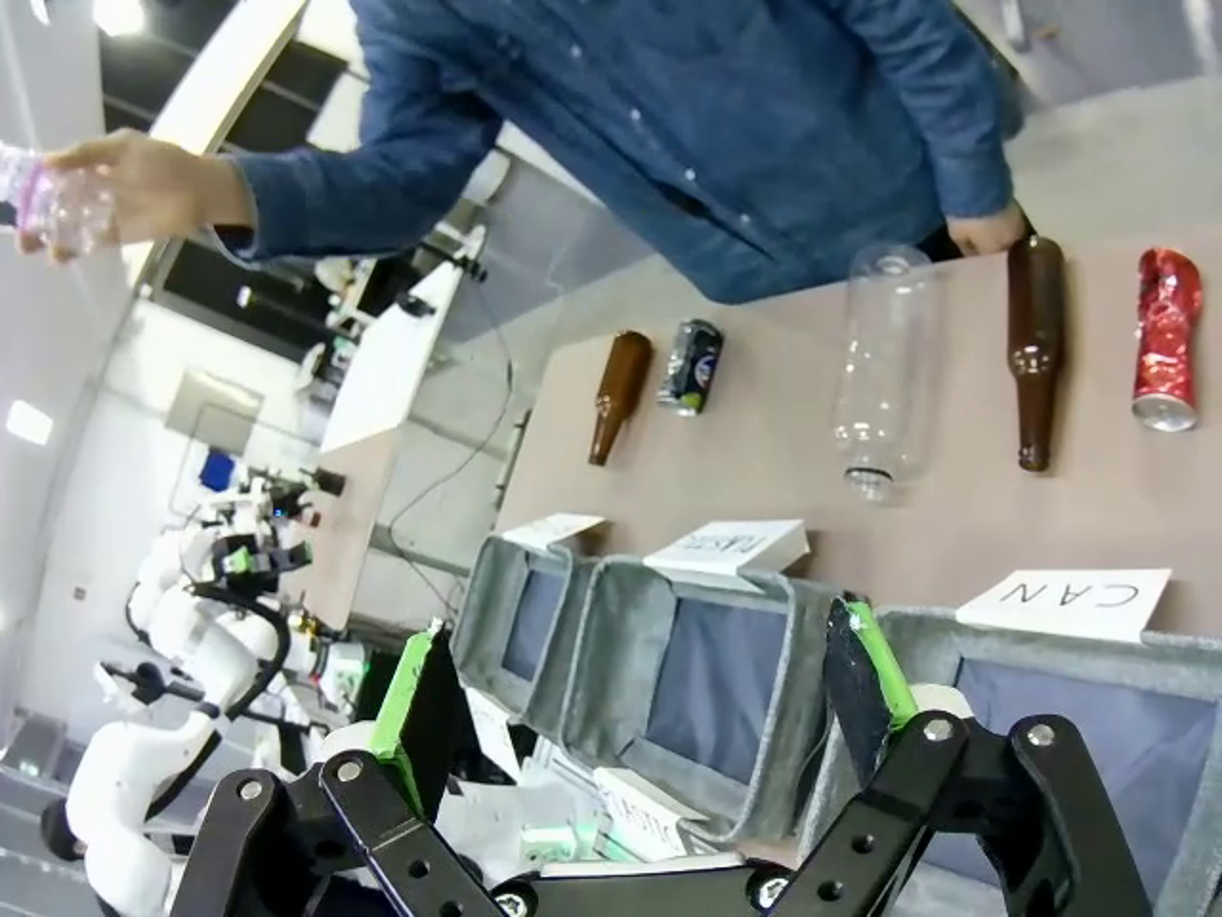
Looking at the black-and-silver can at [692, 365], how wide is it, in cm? 5.6 centimeters, roughly.
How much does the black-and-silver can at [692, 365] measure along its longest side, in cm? I make the black-and-silver can at [692, 365] about 11.5 centimeters.
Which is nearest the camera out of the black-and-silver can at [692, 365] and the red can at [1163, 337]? The nearer one is the red can.
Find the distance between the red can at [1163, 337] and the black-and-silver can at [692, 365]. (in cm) roughly 54.3 centimeters
